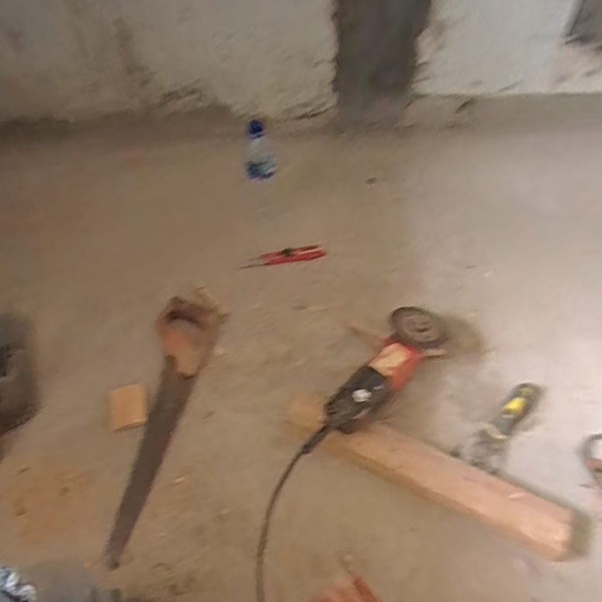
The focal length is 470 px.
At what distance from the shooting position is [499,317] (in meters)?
0.888

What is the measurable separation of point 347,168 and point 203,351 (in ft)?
2.097

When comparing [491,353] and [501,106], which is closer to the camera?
[491,353]

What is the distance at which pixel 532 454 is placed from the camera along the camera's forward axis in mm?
715

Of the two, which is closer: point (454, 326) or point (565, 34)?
point (454, 326)

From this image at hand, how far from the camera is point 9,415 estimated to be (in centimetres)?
74.7

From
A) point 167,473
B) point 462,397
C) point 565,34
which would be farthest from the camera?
point 565,34

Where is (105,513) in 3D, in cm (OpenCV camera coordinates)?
(-28.4, 30.9, 68.7)

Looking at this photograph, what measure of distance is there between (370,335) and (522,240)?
0.431m

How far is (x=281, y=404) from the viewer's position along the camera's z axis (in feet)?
2.555

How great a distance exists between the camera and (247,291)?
93.4cm

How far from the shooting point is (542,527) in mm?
622

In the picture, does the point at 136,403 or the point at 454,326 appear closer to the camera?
the point at 136,403

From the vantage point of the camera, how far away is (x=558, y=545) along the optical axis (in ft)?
2.009

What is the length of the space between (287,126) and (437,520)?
102.0 centimetres

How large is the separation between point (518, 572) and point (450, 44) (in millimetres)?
1093

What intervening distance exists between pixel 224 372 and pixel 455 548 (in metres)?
0.437

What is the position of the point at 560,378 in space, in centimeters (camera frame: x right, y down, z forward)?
(44.4, 13.2, 80.6)

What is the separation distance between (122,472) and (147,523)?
0.292 feet

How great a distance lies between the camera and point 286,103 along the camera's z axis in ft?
4.033

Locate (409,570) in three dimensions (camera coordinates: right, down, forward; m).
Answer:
(0.143, 0.356, 0.623)

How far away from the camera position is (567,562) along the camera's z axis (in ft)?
2.063

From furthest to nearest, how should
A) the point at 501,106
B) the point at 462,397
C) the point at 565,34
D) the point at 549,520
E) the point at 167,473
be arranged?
the point at 501,106 > the point at 565,34 > the point at 462,397 > the point at 167,473 > the point at 549,520
